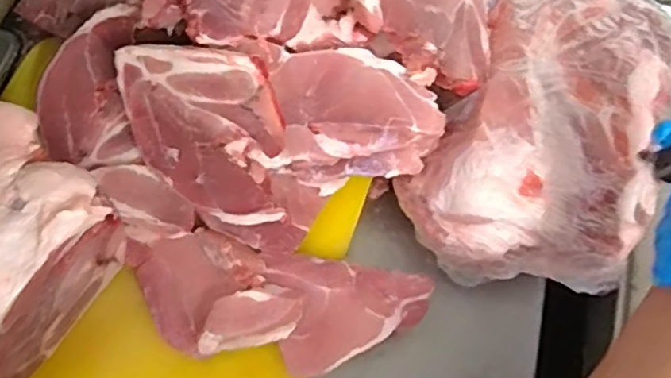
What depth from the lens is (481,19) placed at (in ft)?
1.887

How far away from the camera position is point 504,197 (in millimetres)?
520

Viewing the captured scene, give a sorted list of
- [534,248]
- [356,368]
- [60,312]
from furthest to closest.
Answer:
[356,368] > [534,248] > [60,312]

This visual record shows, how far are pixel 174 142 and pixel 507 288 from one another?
1.122 feet

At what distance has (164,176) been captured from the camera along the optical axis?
52.5 centimetres

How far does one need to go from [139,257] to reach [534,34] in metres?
0.408

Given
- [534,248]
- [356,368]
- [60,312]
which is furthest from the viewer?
[356,368]

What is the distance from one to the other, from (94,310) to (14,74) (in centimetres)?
27.8

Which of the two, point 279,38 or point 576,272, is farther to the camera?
point 576,272

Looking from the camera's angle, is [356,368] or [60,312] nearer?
[60,312]

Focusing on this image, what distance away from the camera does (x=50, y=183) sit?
1.379ft

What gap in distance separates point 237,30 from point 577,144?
29.9cm

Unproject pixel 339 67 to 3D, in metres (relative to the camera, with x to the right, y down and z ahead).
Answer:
(0.001, -0.101, 0.502)

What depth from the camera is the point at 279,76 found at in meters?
0.507

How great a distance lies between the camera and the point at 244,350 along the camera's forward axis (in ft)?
1.751

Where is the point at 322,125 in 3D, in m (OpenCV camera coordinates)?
(-0.013, -0.054, 0.512)

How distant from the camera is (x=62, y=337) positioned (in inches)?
20.21

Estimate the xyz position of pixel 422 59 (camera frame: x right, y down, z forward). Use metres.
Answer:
(0.067, -0.106, 0.508)

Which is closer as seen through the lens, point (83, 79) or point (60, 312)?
point (60, 312)

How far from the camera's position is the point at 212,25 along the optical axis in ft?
1.608

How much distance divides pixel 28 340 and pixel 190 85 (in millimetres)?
240

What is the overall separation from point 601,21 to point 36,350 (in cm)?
57.3

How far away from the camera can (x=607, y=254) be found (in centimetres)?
54.2
